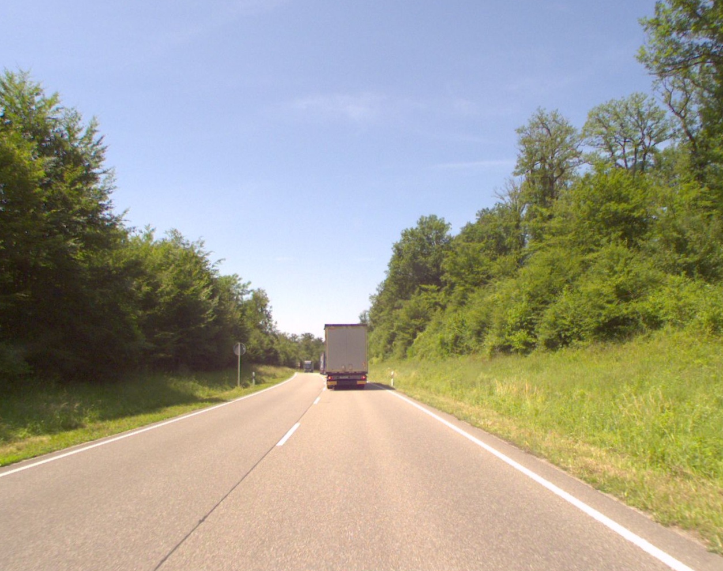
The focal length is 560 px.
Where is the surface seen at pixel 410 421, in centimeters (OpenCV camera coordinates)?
(130, 356, 1439)

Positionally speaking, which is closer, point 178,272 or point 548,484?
point 548,484

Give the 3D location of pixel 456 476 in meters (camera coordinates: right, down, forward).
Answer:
(1.27, 2.53, 7.22)

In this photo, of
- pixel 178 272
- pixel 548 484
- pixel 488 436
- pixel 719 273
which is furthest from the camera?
pixel 178 272

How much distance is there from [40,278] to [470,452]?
2336cm

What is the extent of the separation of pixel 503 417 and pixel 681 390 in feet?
16.3

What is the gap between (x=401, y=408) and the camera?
19.1m

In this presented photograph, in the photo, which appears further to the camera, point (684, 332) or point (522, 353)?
point (522, 353)

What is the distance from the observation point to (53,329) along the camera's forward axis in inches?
965

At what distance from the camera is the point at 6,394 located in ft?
62.6

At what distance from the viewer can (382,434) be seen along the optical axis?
38.2 ft

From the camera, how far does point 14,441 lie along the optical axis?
12.2 metres

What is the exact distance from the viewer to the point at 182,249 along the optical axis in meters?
48.6

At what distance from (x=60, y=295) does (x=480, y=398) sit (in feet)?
68.0

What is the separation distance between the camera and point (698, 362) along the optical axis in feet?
49.3

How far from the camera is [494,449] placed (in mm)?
9535

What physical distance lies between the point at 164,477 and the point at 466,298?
52946 millimetres

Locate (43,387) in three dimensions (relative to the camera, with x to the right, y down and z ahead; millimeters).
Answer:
(-12088, 3862, 20818)

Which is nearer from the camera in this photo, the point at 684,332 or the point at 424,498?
the point at 424,498

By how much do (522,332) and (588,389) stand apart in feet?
44.0

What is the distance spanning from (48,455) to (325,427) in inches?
236

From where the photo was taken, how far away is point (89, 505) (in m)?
5.97

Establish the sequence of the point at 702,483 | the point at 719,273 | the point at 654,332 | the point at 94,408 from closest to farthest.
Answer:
the point at 702,483
the point at 94,408
the point at 654,332
the point at 719,273
